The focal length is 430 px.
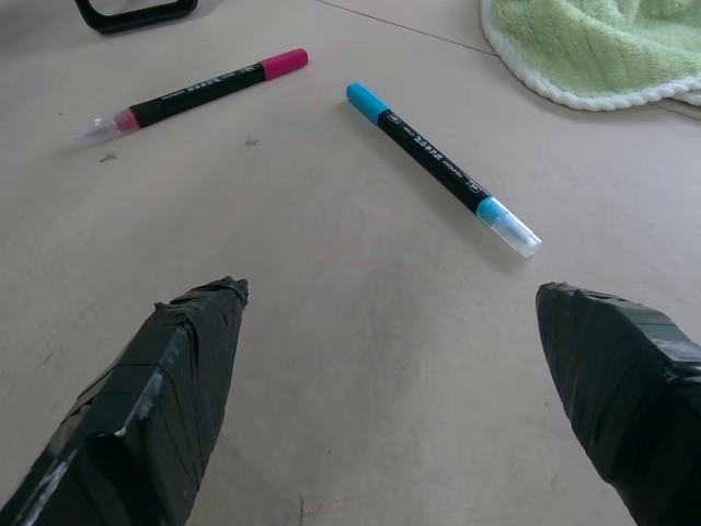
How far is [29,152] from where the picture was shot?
0.206m

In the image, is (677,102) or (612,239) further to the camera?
(677,102)

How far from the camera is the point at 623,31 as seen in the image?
0.237m

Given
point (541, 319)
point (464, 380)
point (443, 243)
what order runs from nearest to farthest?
1. point (541, 319)
2. point (464, 380)
3. point (443, 243)

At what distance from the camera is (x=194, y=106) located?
224 mm

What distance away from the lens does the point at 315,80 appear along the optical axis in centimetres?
23.8

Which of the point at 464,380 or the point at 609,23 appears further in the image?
the point at 609,23

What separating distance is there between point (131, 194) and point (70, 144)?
51mm

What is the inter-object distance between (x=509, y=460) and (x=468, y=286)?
0.062 m

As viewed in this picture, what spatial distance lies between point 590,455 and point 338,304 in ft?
0.323

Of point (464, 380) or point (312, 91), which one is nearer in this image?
point (464, 380)

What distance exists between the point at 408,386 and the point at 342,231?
0.069 m

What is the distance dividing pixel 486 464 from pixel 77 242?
175mm

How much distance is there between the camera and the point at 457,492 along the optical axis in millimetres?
126

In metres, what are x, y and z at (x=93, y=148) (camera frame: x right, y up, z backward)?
(-0.122, 0.056, -0.207)

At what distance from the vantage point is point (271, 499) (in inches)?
4.94

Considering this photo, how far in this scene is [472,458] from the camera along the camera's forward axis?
131mm

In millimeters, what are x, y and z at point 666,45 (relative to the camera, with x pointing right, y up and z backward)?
(172, 116, -228)

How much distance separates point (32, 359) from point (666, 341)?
18.0 cm

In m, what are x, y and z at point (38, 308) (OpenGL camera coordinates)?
(-0.115, -0.017, -0.160)

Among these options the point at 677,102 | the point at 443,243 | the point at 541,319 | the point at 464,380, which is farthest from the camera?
the point at 677,102

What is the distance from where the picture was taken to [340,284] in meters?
0.166

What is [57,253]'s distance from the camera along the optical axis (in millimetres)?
173
